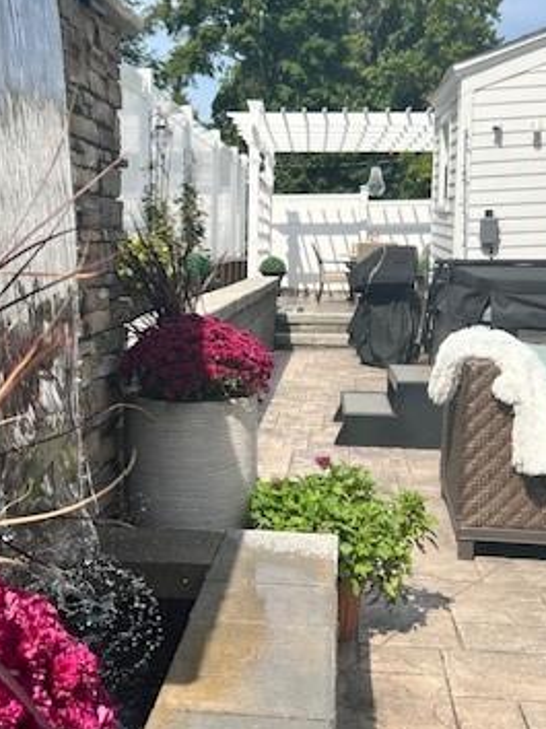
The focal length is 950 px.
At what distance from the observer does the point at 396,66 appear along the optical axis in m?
31.8

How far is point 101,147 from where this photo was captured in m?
3.92

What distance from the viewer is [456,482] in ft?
14.2

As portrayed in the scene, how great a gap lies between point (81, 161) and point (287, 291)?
1415 cm

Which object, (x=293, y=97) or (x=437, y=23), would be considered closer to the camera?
(x=293, y=97)

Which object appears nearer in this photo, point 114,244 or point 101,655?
point 101,655

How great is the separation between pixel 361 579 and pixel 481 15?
35720 mm

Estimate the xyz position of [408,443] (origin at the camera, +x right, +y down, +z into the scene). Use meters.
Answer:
(0.92, 0.54, 6.56)

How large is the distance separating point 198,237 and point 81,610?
665 centimetres

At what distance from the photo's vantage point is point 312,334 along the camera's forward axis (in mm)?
12300

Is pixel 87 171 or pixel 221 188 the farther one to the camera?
pixel 221 188

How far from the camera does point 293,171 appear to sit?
2574 cm

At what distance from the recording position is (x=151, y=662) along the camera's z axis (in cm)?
280

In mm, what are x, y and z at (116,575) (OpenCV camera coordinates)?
(-504, 678, 3043)

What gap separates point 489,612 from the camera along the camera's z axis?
12.3ft

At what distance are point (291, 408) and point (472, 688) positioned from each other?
495 centimetres

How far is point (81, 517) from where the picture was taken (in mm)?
2970

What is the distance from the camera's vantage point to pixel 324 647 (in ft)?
8.02

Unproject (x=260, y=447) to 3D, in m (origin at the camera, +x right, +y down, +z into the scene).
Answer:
(-0.09, 0.57, 6.58)

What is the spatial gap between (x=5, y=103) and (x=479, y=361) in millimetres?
2441

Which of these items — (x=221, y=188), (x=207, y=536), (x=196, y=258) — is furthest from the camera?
(x=221, y=188)

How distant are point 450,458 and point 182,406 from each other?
4.90 ft

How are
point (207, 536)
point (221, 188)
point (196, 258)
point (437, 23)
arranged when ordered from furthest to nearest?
point (437, 23) > point (221, 188) > point (196, 258) > point (207, 536)
